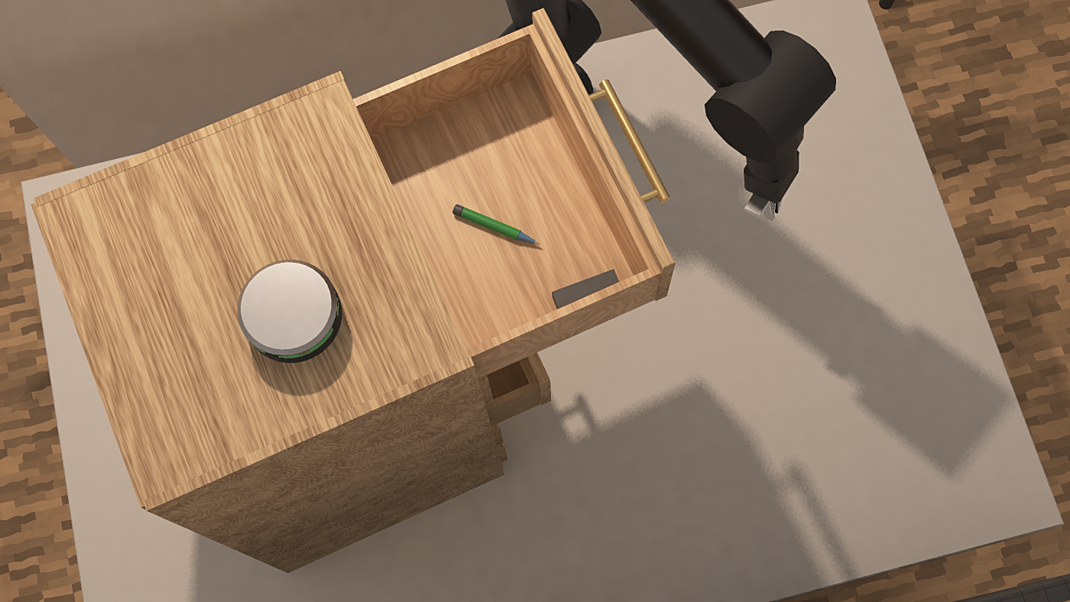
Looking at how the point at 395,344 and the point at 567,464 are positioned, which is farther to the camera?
the point at 567,464

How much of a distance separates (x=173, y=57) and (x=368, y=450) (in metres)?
0.910

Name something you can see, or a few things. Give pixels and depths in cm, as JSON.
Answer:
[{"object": "can", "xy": [290, 311], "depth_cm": 109.3}]

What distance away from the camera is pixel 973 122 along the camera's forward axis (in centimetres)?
267.9

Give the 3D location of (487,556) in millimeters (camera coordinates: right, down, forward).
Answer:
(-60, 323, 1634)

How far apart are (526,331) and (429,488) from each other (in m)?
0.443

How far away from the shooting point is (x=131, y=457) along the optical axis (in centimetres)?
109.5

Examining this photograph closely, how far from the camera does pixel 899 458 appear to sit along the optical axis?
65.31 inches

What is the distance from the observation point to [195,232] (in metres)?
1.153

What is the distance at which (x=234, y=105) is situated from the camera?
6.796 ft

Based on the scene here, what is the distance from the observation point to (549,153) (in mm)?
1288

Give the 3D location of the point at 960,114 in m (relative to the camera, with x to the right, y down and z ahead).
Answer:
(0.882, -0.387, 2.685)

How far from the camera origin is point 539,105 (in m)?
1.303

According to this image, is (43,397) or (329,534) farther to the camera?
(43,397)

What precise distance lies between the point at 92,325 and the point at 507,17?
1068 millimetres

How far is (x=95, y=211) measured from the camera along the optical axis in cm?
116.1

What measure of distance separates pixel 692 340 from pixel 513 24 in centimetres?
47.2

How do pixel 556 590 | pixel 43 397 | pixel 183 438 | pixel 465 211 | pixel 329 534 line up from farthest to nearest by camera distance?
pixel 43 397 → pixel 556 590 → pixel 329 534 → pixel 465 211 → pixel 183 438
